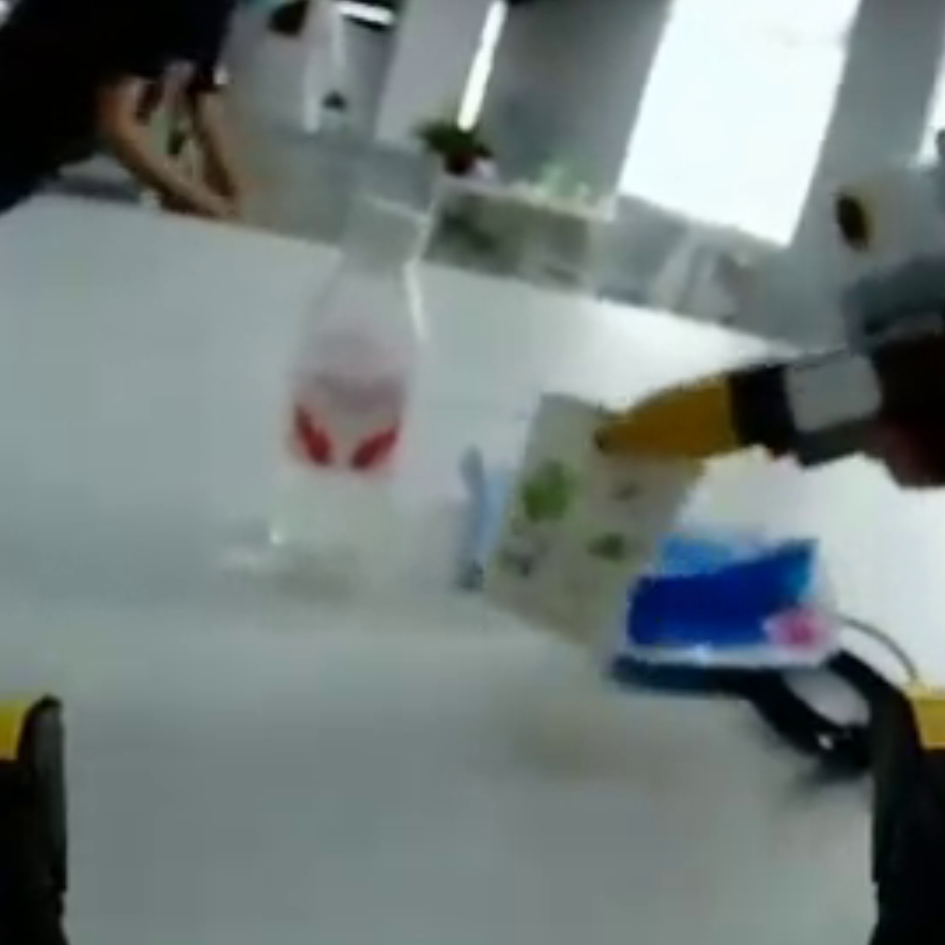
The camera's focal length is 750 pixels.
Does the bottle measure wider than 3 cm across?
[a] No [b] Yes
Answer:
b
